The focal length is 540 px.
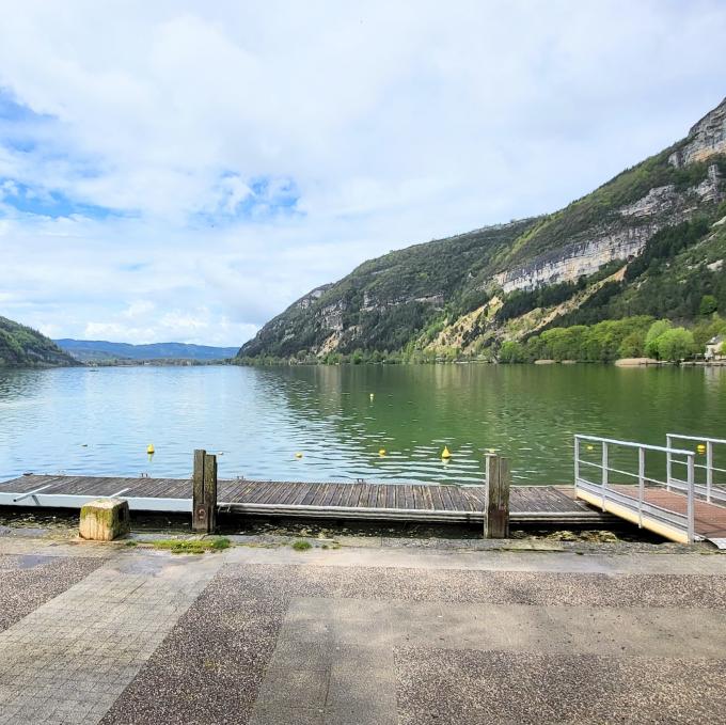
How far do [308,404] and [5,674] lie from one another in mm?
52419

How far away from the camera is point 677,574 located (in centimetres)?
781

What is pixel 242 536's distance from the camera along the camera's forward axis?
990cm

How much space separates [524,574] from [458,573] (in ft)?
3.11

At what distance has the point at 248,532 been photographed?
13.7m

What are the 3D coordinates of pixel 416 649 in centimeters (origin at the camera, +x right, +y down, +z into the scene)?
(56, 301, 568)

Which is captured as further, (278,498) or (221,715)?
(278,498)

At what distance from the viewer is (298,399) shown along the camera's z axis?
63.8 meters

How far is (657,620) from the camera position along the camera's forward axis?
6.35 m

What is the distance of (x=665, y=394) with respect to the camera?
57.8 metres

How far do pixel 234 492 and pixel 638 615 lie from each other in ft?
38.3

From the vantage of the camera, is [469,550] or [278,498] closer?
[469,550]

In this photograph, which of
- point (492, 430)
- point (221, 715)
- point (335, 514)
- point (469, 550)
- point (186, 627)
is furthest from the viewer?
point (492, 430)

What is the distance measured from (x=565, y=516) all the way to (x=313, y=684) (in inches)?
383

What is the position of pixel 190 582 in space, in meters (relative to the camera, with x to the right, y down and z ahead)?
(-2.41, 3.07, 7.59)

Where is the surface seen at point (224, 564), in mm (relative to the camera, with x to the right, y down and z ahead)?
(-2113, 3083, 8297)

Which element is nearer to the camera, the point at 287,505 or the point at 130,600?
the point at 130,600

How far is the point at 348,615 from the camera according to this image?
21.4 ft

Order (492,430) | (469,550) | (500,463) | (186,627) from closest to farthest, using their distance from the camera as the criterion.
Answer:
(186,627) → (469,550) → (500,463) → (492,430)

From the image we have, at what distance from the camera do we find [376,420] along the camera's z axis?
41.8 m

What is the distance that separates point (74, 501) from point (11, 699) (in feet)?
37.9

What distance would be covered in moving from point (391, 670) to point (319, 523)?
866cm
